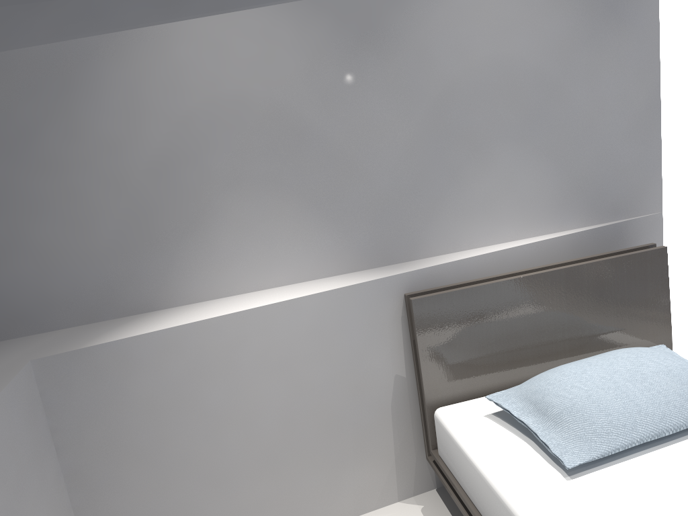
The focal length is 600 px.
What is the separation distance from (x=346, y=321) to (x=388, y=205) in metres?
0.47

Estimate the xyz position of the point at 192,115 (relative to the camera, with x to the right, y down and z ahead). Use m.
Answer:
(-0.51, -0.48, 2.02)

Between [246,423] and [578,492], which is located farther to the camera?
[246,423]

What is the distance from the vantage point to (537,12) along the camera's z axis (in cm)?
220

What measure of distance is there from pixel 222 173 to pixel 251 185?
109 mm

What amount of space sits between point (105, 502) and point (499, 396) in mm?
1340

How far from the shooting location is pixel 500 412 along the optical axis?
6.68ft

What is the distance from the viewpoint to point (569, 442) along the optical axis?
5.60 feet

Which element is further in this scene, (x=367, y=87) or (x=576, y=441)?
(x=367, y=87)

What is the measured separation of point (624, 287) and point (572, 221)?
1.08 ft

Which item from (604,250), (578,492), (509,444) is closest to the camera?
(578,492)

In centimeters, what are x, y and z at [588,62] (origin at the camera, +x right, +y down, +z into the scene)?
(94, -75, 228)

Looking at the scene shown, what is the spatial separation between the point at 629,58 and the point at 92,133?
2001 millimetres

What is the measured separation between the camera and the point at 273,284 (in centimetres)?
219

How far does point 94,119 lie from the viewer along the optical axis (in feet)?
6.41

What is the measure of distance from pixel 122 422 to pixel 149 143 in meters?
0.92

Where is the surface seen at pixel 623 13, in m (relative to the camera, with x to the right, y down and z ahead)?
(1.07, -0.93, 2.27)

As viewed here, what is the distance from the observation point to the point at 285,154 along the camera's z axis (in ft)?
6.92

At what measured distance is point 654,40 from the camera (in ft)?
7.61

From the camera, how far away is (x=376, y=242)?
2246 mm

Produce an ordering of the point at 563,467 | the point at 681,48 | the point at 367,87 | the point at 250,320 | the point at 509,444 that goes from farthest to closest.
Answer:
the point at 681,48 → the point at 367,87 → the point at 250,320 → the point at 509,444 → the point at 563,467

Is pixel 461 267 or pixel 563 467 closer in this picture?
pixel 563 467

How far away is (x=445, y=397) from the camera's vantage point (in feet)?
7.12
